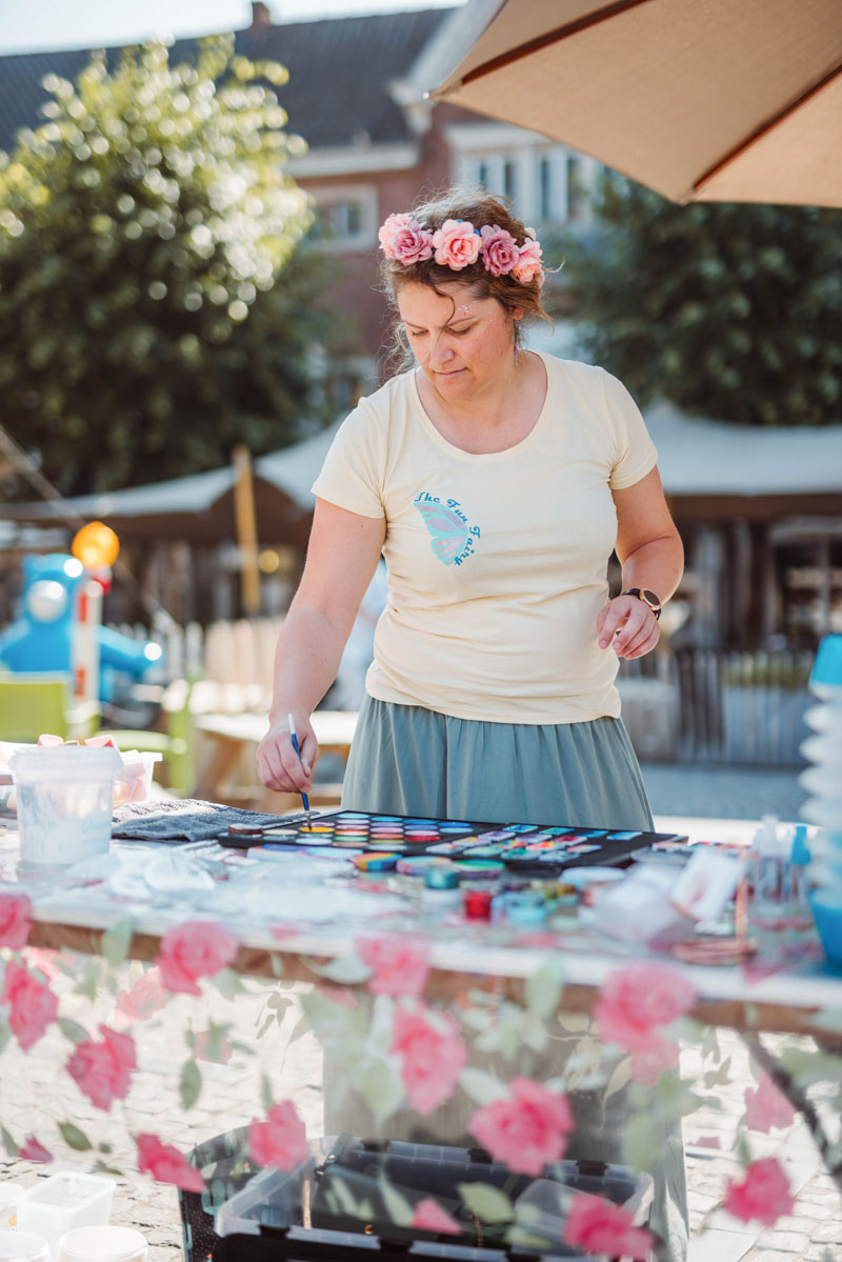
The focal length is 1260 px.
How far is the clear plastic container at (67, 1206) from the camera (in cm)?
214.1
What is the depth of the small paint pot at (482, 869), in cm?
141.1
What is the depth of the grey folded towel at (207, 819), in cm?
174.7
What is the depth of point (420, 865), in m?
1.45
